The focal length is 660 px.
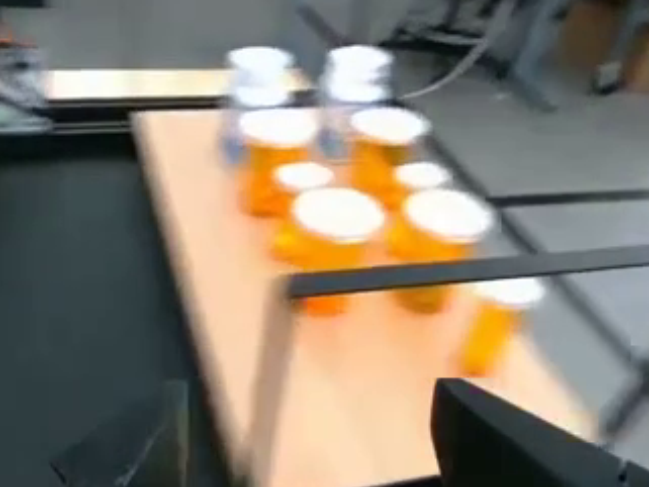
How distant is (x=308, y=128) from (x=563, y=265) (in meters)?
0.249

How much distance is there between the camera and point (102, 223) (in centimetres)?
50.7

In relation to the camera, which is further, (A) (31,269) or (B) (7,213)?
(B) (7,213)

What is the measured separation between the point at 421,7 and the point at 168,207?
349.5cm

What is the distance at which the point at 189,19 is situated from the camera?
329.6 cm

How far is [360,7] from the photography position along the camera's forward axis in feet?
12.283

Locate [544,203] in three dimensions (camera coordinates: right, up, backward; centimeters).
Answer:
(76.5, 13.7, -243.3)

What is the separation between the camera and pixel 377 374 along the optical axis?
37.3 centimetres

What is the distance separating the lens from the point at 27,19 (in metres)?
2.965

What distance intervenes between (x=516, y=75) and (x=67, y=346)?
124.91 inches

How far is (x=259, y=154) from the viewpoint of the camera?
0.450 meters

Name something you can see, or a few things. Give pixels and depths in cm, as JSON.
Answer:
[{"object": "medicine bottles", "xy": [354, 199], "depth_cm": 39.1}]

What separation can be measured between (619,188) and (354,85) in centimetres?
233.7

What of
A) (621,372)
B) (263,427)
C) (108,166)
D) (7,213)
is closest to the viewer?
(263,427)

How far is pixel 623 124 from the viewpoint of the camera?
10.228 feet

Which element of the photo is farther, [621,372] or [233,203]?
[621,372]

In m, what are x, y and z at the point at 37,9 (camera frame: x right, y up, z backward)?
(-1.395, 1.138, -3.097)

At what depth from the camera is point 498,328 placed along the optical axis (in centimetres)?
36.6
